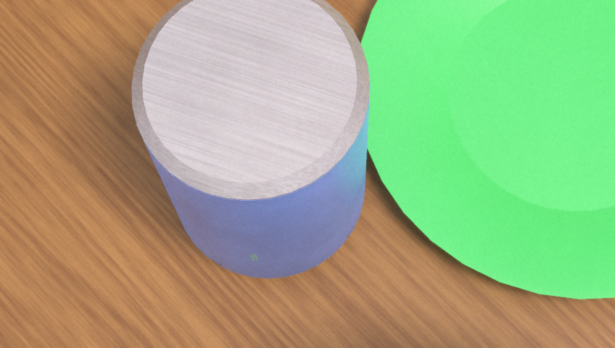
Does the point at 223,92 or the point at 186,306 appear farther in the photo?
the point at 186,306

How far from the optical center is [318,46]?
0.370 metres

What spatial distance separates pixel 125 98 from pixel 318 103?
0.473ft

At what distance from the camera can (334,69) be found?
368 millimetres

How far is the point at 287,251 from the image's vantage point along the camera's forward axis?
421mm

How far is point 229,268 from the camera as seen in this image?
0.454 metres

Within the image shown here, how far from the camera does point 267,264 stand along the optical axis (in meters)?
0.436

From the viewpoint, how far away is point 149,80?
1.208ft

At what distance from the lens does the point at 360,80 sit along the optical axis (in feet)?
1.205

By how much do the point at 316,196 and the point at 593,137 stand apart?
0.146 meters

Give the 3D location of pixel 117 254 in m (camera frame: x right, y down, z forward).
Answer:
(-0.074, 0.031, 0.465)

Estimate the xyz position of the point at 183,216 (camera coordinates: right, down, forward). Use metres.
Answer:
(-0.043, 0.015, 0.419)

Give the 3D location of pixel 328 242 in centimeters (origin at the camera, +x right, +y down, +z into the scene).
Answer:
(0.8, 2.5, 43.7)

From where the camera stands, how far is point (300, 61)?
1.210 feet

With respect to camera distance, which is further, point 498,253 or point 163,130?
point 498,253

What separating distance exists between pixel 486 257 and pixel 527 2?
11.3cm

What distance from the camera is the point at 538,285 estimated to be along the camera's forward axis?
0.441 m

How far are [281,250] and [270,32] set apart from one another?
8.4 cm

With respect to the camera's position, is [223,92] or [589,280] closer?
[223,92]

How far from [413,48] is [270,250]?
11.2 centimetres

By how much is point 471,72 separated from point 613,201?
0.247 ft
